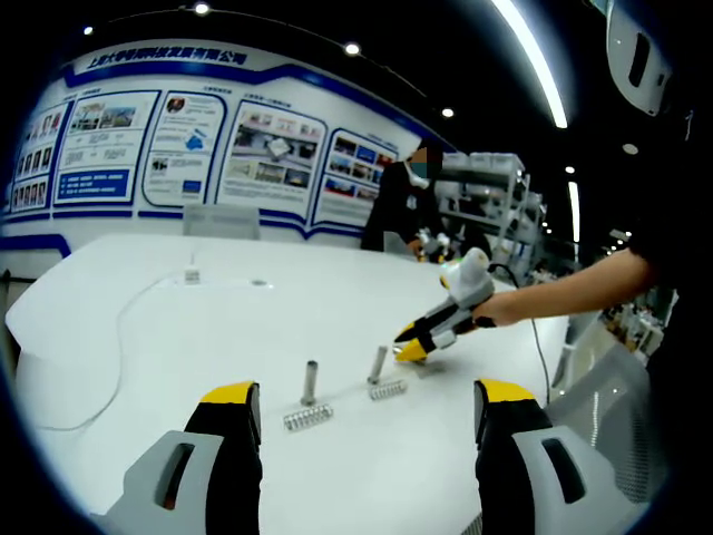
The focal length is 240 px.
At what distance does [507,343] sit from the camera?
49.3cm

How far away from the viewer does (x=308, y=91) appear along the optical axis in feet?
6.036

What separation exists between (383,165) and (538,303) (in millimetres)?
2794

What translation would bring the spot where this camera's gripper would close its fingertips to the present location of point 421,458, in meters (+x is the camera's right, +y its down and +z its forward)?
(0.055, 0.129, 0.063)

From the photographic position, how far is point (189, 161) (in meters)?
1.463

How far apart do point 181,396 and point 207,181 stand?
2.109m

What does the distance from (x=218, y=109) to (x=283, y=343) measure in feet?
7.351

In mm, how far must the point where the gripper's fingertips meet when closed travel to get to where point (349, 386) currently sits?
187

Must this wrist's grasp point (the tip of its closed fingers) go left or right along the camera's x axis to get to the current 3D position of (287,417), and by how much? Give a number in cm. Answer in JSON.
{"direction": "left", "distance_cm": 7.9}

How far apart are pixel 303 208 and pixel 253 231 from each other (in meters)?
1.264

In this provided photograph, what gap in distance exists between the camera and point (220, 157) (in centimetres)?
162.6

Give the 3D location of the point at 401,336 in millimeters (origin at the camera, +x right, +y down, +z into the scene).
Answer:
(64, 107, 387)

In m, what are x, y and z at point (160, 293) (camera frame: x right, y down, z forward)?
(-0.407, 0.041, 0.343)

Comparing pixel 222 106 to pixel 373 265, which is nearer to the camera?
pixel 373 265

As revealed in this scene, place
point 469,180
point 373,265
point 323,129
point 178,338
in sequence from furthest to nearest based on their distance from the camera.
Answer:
point 469,180, point 323,129, point 373,265, point 178,338

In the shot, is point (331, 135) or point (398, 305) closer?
point (398, 305)

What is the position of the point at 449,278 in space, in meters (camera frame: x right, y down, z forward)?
(0.123, 0.007, 0.323)

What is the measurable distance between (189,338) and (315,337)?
207 millimetres

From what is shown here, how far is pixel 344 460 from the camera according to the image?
0.167m

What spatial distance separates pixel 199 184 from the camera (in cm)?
160.2

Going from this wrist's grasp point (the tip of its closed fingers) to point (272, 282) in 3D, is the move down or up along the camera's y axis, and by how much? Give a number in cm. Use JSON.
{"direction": "up", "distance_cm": 3.4}

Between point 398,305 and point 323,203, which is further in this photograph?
point 323,203

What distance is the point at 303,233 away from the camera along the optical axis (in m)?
2.408

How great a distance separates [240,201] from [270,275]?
1690 mm

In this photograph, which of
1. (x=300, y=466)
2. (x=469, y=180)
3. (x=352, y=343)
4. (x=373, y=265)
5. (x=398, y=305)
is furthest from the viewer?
(x=469, y=180)

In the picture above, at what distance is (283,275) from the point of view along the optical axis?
0.645 meters

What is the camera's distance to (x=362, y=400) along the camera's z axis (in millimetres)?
257
